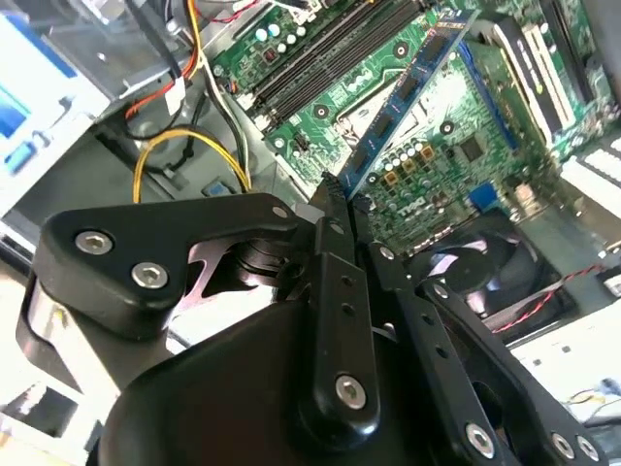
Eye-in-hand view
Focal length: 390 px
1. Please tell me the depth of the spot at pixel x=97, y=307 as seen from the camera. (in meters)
0.068 m
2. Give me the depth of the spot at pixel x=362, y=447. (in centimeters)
6.3 cm
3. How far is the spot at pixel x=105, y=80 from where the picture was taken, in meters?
0.167 m
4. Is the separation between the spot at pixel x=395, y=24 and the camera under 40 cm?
yes
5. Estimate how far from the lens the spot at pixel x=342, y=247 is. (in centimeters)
11.2 cm
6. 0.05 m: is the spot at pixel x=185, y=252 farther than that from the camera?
yes
